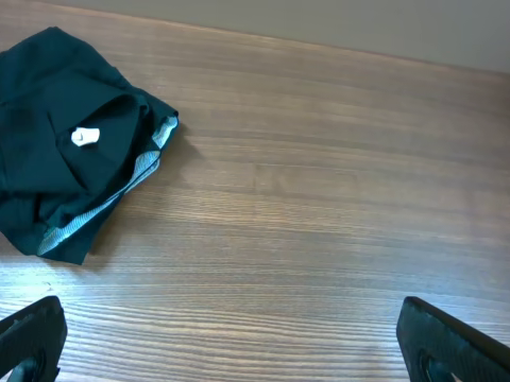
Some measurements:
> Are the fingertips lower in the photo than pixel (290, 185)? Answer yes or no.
yes
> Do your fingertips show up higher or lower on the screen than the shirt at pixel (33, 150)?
lower
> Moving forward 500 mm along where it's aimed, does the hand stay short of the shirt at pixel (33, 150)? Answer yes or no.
no
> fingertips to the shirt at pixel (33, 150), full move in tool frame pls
left 212 mm, then down 47 mm, then forward 273 mm
